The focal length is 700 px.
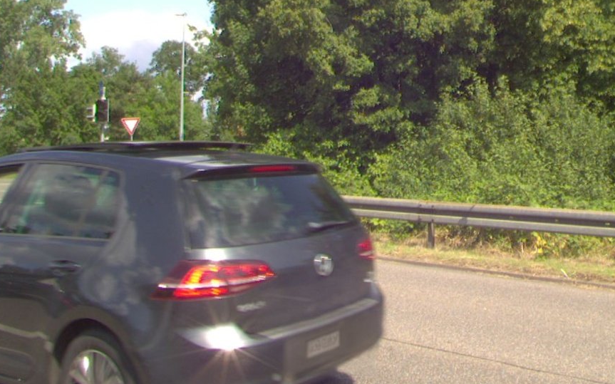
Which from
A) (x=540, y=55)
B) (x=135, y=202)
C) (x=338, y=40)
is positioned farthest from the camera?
(x=540, y=55)

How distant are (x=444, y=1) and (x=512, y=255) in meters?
16.8

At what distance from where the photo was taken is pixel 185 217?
3.31 meters

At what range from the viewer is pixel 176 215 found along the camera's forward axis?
3321mm

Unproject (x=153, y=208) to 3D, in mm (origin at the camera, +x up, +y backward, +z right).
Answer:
(-70, -3505, -730)

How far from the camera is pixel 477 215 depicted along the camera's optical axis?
9724mm

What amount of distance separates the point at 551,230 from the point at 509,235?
1439 millimetres

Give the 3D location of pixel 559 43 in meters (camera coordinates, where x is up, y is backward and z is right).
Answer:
(4.69, -22.00, 8.27)

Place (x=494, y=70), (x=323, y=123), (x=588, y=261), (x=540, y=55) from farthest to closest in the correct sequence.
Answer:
(x=494, y=70)
(x=323, y=123)
(x=540, y=55)
(x=588, y=261)

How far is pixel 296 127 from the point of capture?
2350cm

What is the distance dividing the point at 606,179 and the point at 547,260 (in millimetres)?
8572

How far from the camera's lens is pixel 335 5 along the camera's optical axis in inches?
874

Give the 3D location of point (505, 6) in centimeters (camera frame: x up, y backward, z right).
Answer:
(654, -2470, 729)

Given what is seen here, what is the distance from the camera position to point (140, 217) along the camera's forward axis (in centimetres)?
351

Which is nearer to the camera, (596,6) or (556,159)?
(556,159)

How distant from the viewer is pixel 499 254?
9817 millimetres

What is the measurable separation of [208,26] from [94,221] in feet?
143

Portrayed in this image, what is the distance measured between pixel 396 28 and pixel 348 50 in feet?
9.58

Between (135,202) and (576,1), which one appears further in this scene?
(576,1)

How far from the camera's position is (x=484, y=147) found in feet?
59.1

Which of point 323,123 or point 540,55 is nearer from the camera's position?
point 540,55

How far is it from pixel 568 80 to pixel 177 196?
72.4 feet

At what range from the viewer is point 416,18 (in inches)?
812
